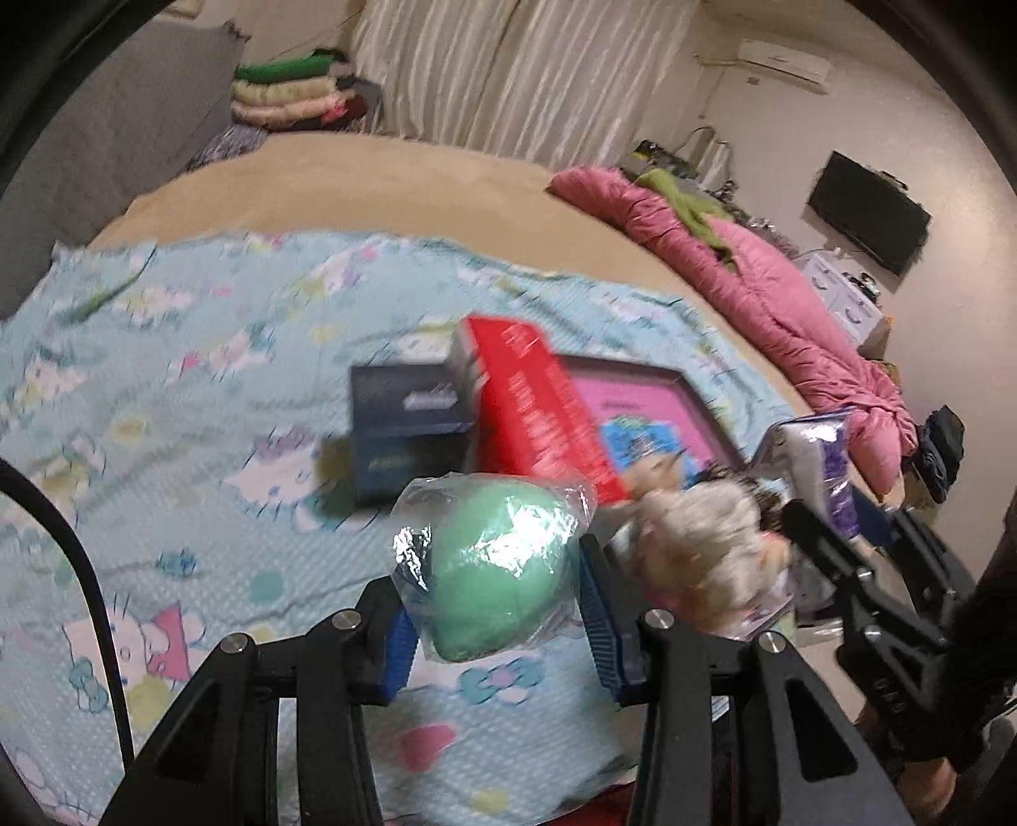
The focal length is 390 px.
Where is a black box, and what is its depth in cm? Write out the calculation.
Location: (411, 428)
Edges: (350, 435), (472, 430)
Size in the image = √((472 - 350)² + (435 - 430)²) = 122 px
True size ≈ 7.3 cm
Depth = focal length × true size / size in the image = 390 × 7.3 / 122 = 23.3 cm
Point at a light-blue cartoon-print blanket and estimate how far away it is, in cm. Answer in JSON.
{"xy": [175, 391], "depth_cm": 24.3}
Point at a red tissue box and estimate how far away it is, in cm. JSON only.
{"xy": [534, 426], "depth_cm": 22.3}
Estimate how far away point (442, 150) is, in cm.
120.5
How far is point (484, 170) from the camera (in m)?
1.078
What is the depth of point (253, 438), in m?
0.251
